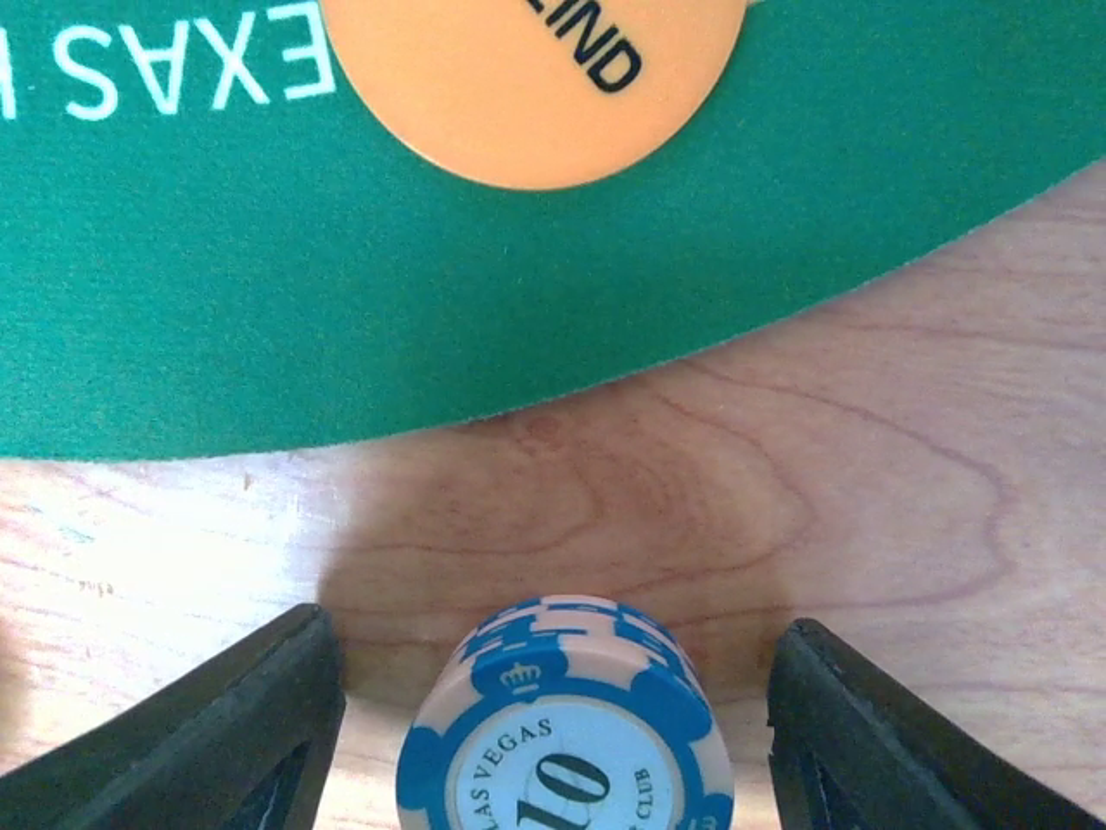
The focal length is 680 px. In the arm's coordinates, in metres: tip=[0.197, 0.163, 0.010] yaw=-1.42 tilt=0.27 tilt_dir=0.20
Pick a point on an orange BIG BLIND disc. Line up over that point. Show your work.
Orange BIG BLIND disc: at (521, 94)
Where the gripper would land: (561, 653)
Error right in the picture: about -0.005 m
Error up in the picture: about 0.073 m
Picture right, in the arm's axes = (cos(yaw), sin(yaw)) = (cos(-1.42), sin(-1.42)) = (0.150, -0.989)
Picture up, in the arm's axes = (-sin(yaw), cos(yaw)) = (0.989, 0.150)
Move = error right * picture right + error up * picture up = -0.005 * (0.150, -0.989) + 0.073 * (0.989, 0.150) = (0.071, 0.016) m
Target = tip + move = (0.197, 0.163) + (0.071, 0.016) = (0.268, 0.179) m
Length of the move = sqrt(0.071^2 + 0.016^2) = 0.073 m
Lined up before the move (within 0.02 m)? 0.073 >= 0.02, so no
